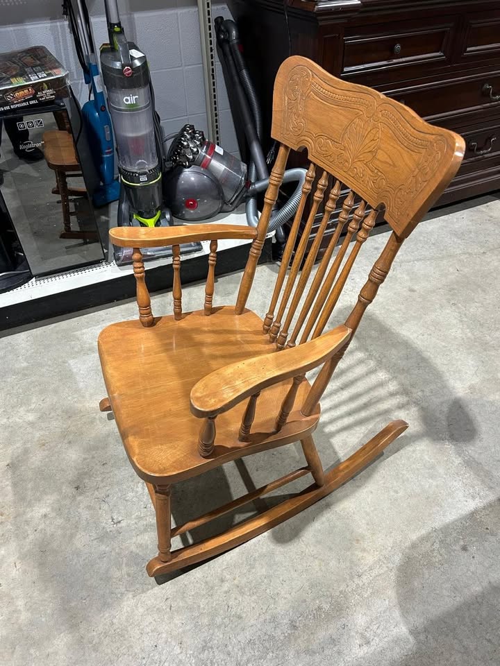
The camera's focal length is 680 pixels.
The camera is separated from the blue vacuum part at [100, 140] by 230.3 cm.
